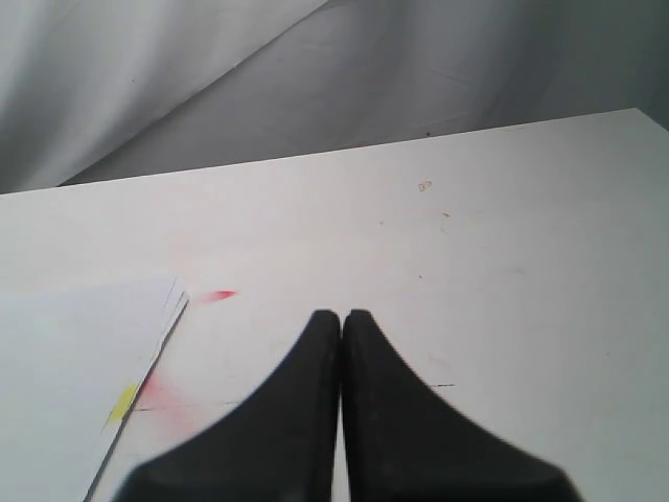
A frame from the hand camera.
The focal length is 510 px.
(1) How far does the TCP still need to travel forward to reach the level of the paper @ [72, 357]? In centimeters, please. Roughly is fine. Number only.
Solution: 25
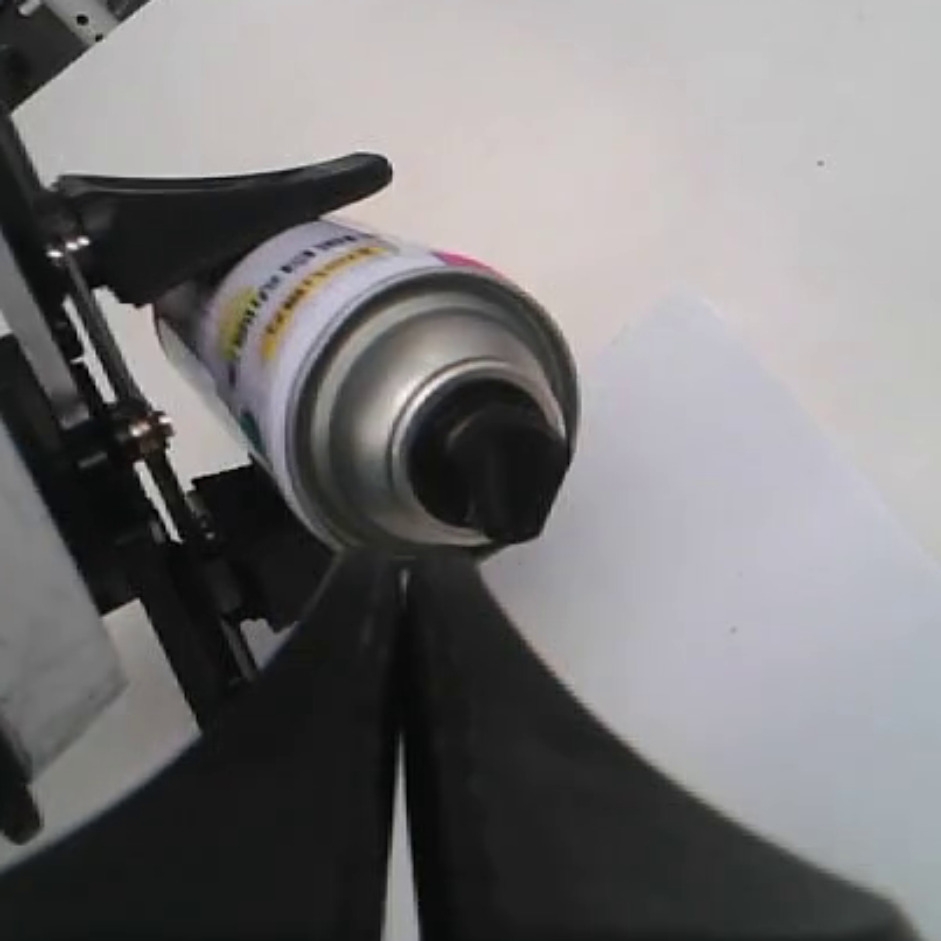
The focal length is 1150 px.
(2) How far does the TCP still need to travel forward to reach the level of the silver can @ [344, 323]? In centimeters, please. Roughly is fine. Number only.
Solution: 9
